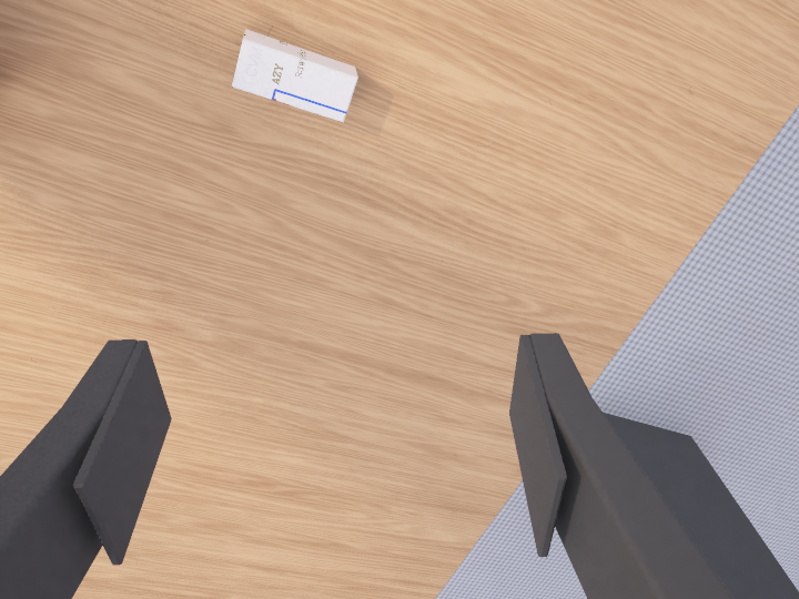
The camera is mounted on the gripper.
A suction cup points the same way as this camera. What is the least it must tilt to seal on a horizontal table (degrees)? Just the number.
34

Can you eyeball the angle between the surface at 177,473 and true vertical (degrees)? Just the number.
90

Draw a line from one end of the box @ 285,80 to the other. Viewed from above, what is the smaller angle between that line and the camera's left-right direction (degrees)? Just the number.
20

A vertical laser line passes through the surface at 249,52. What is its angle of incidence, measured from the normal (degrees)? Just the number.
0

